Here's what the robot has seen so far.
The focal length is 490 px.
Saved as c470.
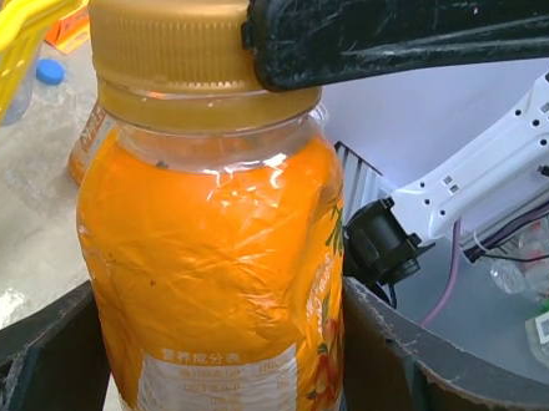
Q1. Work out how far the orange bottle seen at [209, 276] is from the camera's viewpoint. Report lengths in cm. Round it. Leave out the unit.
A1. 8

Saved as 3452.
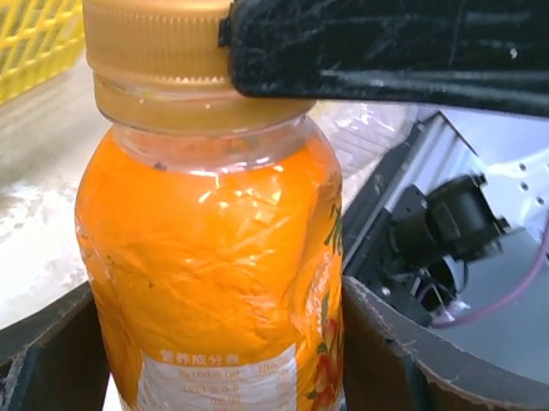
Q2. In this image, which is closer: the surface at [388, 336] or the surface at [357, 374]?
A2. surface at [388, 336]

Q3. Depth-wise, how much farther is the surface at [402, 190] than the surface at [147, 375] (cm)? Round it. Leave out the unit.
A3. 57

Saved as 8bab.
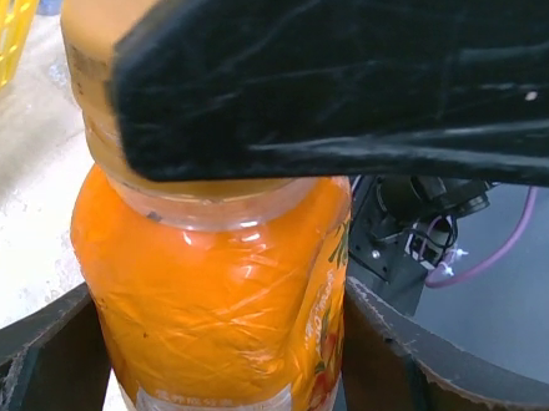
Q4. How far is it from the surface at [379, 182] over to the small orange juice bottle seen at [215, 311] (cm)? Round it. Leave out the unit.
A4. 51

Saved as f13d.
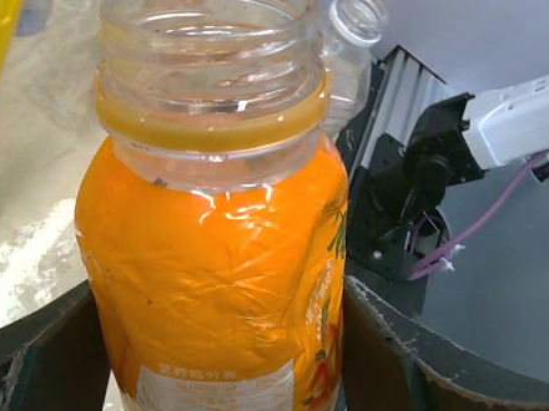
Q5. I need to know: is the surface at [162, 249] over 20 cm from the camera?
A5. No

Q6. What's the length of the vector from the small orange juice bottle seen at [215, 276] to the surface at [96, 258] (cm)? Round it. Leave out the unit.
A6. 2

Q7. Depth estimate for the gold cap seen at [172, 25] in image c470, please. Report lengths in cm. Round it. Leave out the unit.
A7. 7

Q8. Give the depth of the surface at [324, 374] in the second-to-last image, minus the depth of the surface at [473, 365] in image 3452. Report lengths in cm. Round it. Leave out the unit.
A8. 2

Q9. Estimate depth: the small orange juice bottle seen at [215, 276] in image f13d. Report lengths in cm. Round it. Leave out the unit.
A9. 8

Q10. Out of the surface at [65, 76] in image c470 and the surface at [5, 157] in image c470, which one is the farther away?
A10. surface at [65, 76] in image c470

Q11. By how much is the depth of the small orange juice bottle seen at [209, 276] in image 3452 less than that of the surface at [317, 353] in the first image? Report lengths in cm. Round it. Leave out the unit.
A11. 2

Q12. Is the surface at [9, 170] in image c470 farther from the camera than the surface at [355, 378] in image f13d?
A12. Yes

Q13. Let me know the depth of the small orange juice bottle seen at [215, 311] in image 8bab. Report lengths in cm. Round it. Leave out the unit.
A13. 8

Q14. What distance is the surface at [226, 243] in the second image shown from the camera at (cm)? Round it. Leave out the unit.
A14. 8

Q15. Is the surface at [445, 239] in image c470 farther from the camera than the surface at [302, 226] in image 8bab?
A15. Yes

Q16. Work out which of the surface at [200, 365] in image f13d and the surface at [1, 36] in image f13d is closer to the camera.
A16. surface at [200, 365] in image f13d

